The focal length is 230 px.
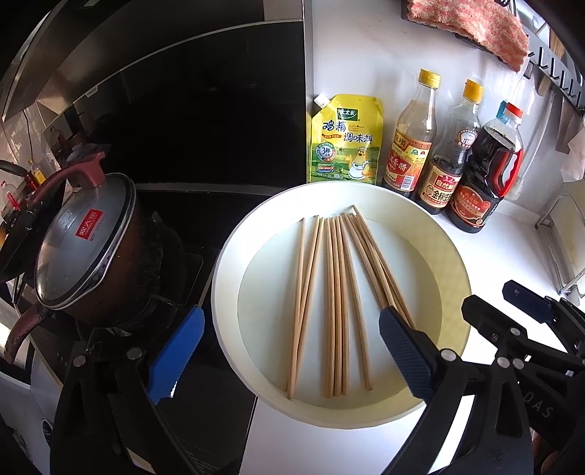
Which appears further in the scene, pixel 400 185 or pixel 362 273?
pixel 400 185

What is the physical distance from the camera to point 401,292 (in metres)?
0.252

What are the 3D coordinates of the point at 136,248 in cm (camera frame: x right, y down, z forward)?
(-16.1, 0.4, 19.1)

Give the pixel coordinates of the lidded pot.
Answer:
(86,241)

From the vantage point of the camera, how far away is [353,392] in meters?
0.187

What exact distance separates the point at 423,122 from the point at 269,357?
0.371 meters

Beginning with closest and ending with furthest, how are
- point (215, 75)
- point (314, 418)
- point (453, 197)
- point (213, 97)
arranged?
point (314, 418)
point (215, 75)
point (213, 97)
point (453, 197)

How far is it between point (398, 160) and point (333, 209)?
0.449 ft

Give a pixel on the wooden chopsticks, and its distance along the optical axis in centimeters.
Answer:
(336, 303), 24.6 centimeters

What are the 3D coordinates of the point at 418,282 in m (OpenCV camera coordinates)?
(0.166, 0.050, 0.258)

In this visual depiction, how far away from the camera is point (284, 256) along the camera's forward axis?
28.8 centimetres

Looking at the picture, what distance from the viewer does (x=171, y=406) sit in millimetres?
192

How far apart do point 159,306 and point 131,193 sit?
134mm

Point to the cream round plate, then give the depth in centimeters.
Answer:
[453, 256], 22.4 centimeters

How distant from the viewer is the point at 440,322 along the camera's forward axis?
8.78 inches

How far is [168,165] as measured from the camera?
0.390 m

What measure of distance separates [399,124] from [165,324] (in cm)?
41.9

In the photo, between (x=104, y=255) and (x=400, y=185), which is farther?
(x=400, y=185)

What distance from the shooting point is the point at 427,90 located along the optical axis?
212mm

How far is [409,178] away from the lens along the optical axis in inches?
12.66
